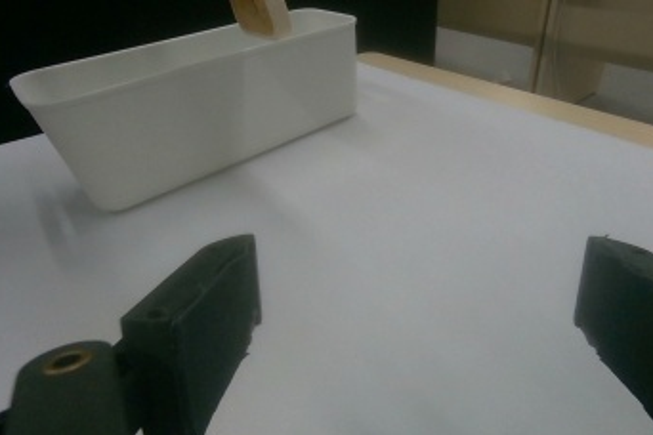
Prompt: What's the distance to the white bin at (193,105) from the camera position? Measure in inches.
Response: 12.8in.

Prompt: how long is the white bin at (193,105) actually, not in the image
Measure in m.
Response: 0.259m.

